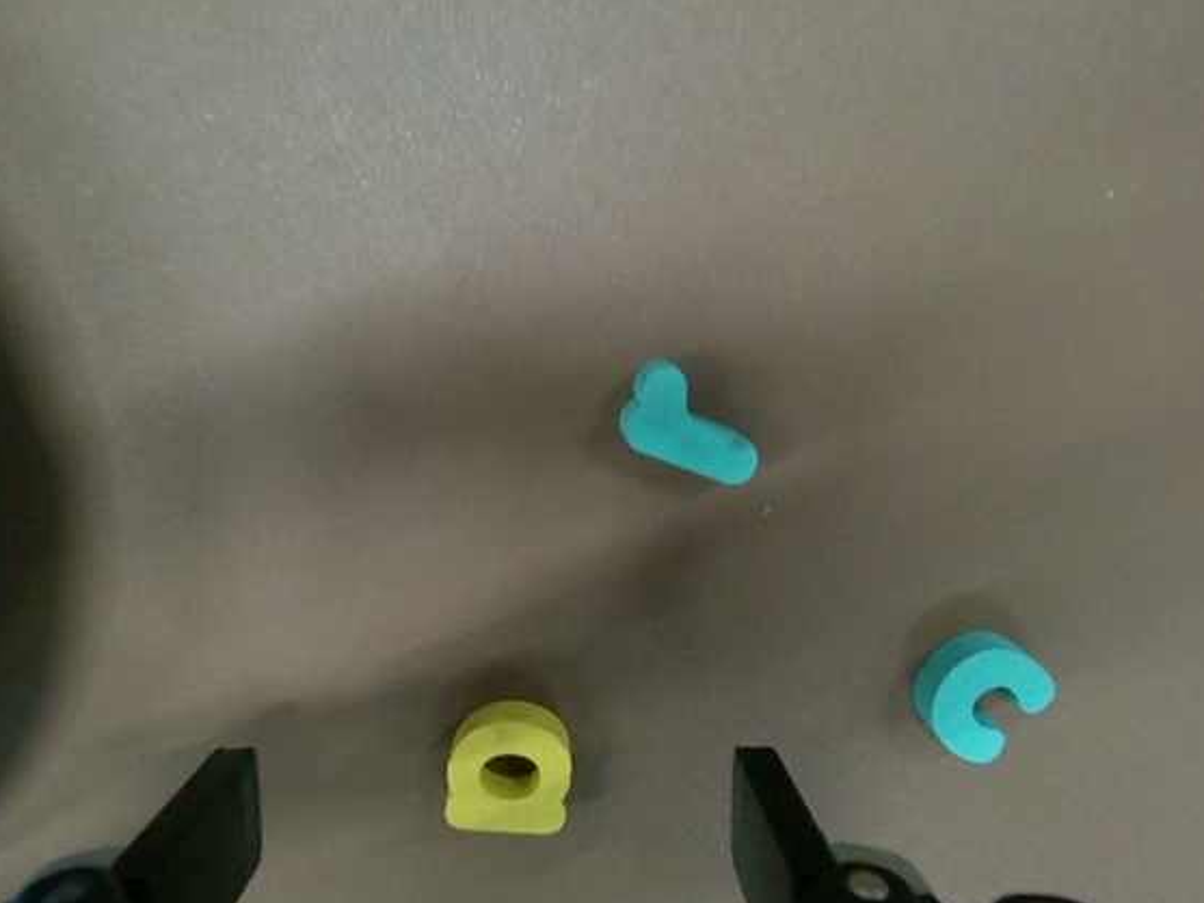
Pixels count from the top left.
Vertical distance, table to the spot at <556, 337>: 0 millimetres.
